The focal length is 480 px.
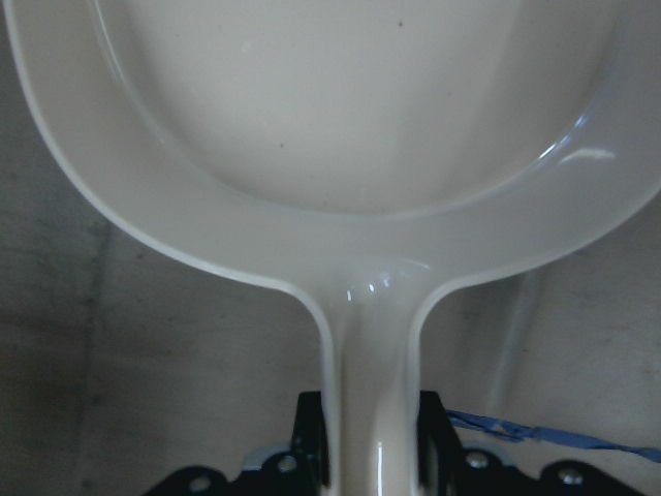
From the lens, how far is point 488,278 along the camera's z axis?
14.3 cm

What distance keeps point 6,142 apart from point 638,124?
0.300 metres

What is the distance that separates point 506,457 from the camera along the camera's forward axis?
309mm

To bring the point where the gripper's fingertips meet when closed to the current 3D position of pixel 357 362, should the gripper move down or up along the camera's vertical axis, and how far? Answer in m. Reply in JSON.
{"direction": "up", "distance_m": 0.025}

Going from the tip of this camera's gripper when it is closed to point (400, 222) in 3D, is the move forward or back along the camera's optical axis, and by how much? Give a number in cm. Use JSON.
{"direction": "forward", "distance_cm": 3.5}

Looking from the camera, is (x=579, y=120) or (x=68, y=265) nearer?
(x=579, y=120)

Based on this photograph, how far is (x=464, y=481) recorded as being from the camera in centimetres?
10.5

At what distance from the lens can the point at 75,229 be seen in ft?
0.888

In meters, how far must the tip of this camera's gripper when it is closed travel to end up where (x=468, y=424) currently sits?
0.170

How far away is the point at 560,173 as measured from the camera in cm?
18.0

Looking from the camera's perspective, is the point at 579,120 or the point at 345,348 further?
the point at 579,120

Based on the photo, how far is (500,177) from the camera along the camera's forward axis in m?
0.194

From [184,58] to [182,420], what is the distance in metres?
0.214

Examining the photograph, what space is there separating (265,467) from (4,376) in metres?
0.255

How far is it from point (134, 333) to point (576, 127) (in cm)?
25.5

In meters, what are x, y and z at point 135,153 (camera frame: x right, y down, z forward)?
(-0.077, -0.035, 0.183)

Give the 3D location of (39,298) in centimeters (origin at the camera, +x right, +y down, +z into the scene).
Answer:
(-17.3, 3.1, 27.7)

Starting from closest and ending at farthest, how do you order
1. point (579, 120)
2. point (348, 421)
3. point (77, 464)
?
point (348, 421) → point (579, 120) → point (77, 464)

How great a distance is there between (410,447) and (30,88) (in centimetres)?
16.3

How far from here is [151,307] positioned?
0.281m

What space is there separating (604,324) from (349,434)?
0.224m

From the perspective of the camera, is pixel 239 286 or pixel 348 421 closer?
pixel 348 421

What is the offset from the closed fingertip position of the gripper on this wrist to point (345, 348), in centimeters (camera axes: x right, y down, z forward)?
(-0.8, -2.9, -1.6)

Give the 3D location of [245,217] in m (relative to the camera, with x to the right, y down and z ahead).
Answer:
(-0.036, -0.011, 0.188)

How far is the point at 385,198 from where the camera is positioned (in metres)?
0.201

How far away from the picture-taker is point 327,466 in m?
0.137

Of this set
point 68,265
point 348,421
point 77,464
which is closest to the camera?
point 348,421
